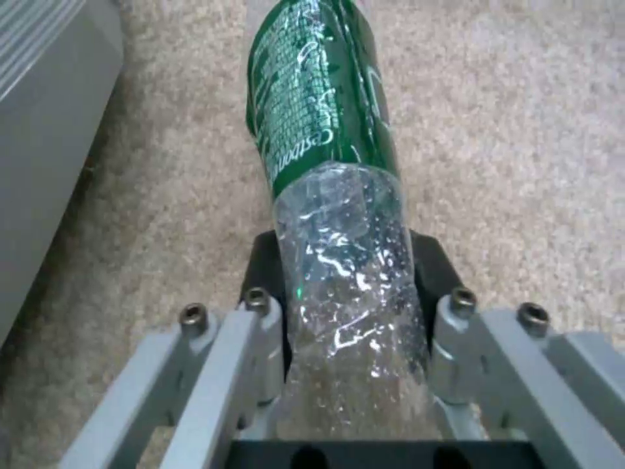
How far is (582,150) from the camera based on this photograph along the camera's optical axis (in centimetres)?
17.6

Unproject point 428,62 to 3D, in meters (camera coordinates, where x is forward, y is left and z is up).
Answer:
(0.203, -0.073, 0.083)

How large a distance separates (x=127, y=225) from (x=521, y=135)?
219 mm

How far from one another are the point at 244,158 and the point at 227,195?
0.020 meters

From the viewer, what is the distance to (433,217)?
16.4cm

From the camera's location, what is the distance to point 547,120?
0.184m

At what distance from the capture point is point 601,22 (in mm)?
212

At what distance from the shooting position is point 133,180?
174mm

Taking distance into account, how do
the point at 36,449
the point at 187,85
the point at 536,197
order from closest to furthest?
1. the point at 36,449
2. the point at 536,197
3. the point at 187,85

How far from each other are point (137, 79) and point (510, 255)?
0.228m

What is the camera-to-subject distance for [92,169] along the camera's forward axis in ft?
0.580

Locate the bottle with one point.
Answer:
(325,131)

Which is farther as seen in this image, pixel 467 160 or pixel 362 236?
pixel 467 160

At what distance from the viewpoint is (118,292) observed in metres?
0.153

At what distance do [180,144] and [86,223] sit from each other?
57mm

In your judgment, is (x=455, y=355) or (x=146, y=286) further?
(x=146, y=286)

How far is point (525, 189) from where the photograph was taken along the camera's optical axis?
0.168 m

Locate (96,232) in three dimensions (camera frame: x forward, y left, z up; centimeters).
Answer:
(16.3, 11.2, 0.1)
